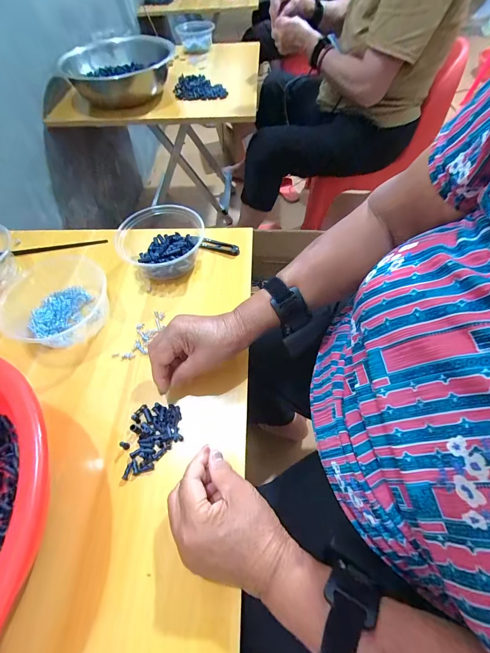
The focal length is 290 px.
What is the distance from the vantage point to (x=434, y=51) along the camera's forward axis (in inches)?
28.60

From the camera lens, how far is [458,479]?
17.3 cm

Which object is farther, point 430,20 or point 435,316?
point 430,20

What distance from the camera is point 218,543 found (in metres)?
0.245

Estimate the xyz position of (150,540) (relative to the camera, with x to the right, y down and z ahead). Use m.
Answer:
(-0.105, 0.237, 0.325)

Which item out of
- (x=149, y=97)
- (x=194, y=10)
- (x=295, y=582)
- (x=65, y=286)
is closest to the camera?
(x=295, y=582)

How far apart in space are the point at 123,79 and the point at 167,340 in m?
0.771

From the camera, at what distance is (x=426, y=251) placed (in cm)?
21.4

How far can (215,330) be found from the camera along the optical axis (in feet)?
1.097

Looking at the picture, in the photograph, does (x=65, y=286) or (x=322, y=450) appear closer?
(x=322, y=450)

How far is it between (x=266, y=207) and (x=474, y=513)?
1.002 meters

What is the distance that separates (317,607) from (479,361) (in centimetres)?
20.7

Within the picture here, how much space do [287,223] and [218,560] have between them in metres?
1.300

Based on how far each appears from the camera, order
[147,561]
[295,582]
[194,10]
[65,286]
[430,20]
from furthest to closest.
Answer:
[194,10], [430,20], [65,286], [147,561], [295,582]

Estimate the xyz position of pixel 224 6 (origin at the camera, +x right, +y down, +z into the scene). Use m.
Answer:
(-0.093, -1.438, 1.321)

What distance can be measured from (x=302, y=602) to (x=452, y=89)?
4.138 feet

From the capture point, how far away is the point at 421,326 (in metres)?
0.194

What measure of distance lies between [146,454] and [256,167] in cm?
86.8

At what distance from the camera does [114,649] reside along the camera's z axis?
0.868 feet

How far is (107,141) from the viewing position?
117.6cm

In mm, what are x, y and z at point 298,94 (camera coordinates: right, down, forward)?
(198, -852, 1081)

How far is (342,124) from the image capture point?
842mm

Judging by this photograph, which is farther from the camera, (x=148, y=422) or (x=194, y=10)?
(x=194, y=10)
